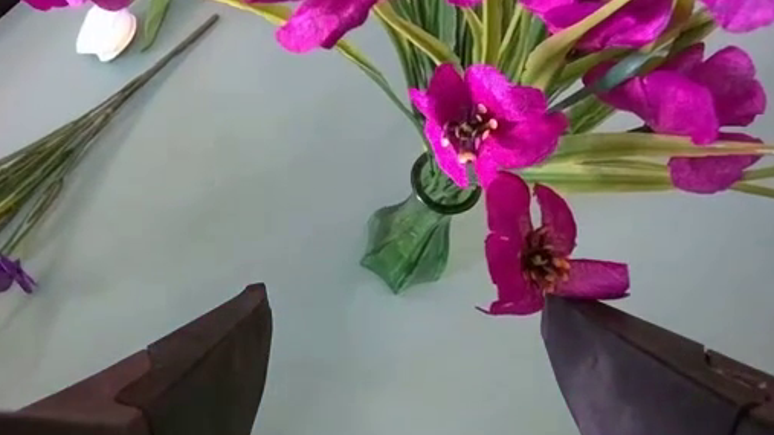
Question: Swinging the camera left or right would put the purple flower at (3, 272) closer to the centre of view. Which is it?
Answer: left

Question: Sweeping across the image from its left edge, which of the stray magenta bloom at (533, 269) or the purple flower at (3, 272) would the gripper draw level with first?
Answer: the purple flower

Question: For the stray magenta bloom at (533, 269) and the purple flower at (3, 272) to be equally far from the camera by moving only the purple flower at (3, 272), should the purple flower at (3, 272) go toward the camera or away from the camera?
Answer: toward the camera

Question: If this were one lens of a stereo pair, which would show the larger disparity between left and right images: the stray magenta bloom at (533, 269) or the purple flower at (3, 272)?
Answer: the stray magenta bloom

